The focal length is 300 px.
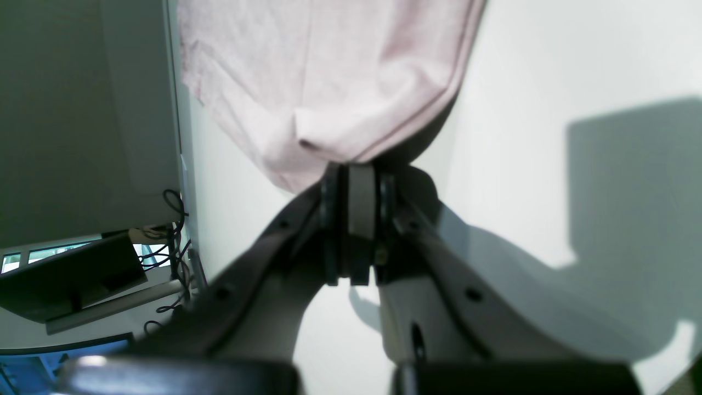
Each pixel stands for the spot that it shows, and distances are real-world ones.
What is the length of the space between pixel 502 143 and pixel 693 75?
4.1 centimetres

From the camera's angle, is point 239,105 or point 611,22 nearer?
point 611,22

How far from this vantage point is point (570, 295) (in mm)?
86

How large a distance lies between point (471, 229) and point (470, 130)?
34 mm

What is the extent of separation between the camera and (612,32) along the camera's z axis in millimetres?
69

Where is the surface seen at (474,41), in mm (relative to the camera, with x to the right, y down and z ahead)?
(37, -50, 93)

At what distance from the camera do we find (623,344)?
0.079m

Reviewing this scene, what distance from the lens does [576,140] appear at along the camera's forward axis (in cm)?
7.9

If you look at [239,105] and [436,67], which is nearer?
[436,67]

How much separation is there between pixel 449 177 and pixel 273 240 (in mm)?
65

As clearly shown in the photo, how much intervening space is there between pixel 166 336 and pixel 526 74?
0.349 feet

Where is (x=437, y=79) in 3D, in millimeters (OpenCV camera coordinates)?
(28, -42, 103)

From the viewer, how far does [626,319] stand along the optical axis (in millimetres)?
78

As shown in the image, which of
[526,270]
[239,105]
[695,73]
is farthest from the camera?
[239,105]

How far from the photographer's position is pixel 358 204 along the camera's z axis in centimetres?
9.6

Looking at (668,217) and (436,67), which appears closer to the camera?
(668,217)

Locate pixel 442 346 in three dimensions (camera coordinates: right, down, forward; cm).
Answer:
(1.9, 3.2, 6.6)

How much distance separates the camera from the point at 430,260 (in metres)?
0.074

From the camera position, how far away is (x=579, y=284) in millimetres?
84

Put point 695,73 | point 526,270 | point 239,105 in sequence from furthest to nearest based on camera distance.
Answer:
point 239,105 → point 526,270 → point 695,73

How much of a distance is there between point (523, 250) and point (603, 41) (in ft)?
0.194

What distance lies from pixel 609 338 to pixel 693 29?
0.077 m

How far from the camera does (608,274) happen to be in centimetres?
7.9
